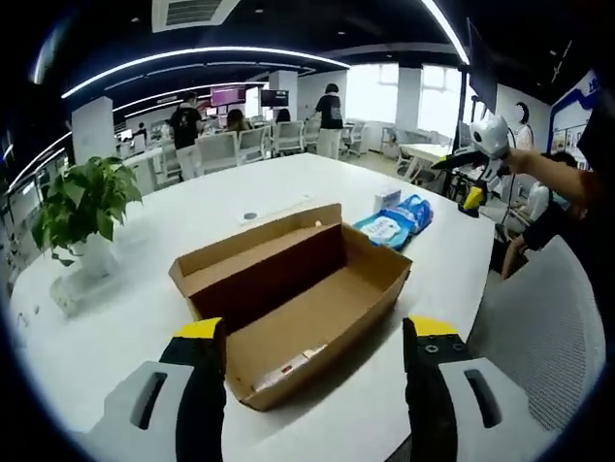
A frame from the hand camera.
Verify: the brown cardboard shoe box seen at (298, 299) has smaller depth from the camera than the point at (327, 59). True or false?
True
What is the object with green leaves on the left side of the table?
It is a potted plant.
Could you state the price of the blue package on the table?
The price cannot be determined from the photo.
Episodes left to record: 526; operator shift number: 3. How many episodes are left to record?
526 episodes.
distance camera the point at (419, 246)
45.6 cm
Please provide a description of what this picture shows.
A wide-angle view from a gripper shows an open cardboard box on a white table, with a potted plant, a blue package and several people in an office in the background.
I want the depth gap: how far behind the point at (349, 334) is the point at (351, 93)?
460.0 cm
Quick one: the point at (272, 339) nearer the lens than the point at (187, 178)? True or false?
True
